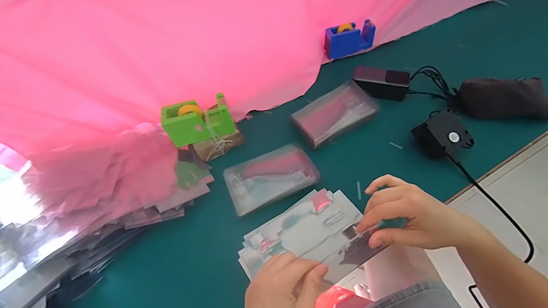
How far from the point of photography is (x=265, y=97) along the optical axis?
625 mm

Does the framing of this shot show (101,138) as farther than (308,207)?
Yes

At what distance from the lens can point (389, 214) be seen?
0.979 feet

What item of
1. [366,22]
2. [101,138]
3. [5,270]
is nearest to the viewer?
[5,270]

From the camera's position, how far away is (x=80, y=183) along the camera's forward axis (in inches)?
18.19

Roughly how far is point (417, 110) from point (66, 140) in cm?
81.5

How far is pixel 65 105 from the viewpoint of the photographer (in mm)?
511

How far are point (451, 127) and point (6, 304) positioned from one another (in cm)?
80.7

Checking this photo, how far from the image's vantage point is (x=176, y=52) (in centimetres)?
51.2

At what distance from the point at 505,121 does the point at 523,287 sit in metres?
0.38

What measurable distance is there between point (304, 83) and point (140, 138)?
417 mm

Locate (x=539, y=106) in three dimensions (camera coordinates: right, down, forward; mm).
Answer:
(544, -97, 499)

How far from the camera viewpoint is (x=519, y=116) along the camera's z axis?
20.24 inches

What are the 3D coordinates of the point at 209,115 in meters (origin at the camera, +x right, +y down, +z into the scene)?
(-0.135, -0.081, 0.525)

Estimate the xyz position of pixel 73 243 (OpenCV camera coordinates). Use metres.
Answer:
(-0.325, 0.145, 0.409)

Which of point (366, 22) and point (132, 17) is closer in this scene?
point (132, 17)

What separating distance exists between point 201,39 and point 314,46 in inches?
10.88

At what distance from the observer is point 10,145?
501mm

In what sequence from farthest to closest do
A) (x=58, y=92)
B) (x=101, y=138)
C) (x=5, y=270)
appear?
1. (x=101, y=138)
2. (x=58, y=92)
3. (x=5, y=270)

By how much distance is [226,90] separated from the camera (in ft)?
1.93

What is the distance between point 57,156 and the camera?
21.40 inches

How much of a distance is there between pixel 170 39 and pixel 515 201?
1.66 meters
